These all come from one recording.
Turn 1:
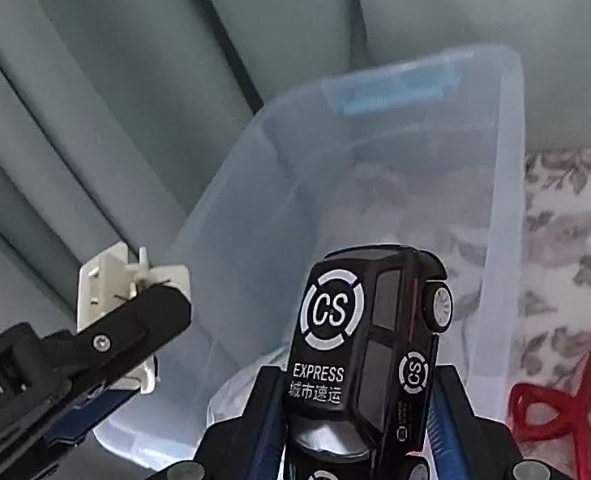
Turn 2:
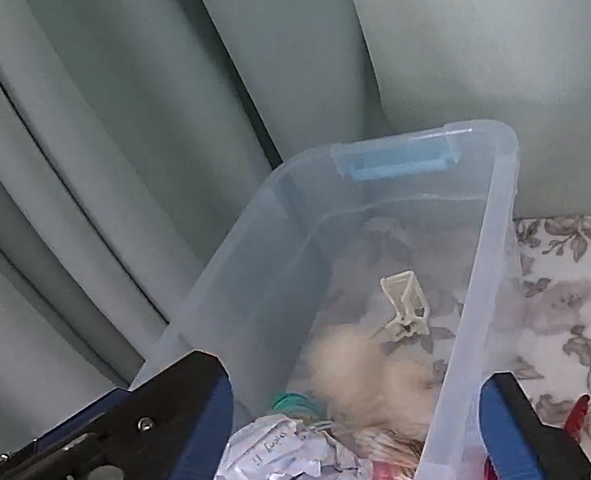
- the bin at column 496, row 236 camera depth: 25 cm.
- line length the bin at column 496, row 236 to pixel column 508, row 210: 2 cm.
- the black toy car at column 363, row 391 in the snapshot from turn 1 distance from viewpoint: 10 cm.
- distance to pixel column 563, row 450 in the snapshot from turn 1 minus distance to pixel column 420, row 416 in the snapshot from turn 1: 15 cm.
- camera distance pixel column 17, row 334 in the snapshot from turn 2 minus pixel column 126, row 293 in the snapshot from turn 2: -8 cm.
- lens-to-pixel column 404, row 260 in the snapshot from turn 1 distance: 11 cm.
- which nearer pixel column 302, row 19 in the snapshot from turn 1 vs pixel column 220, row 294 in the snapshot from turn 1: Pixel column 220, row 294 in the snapshot from turn 1.
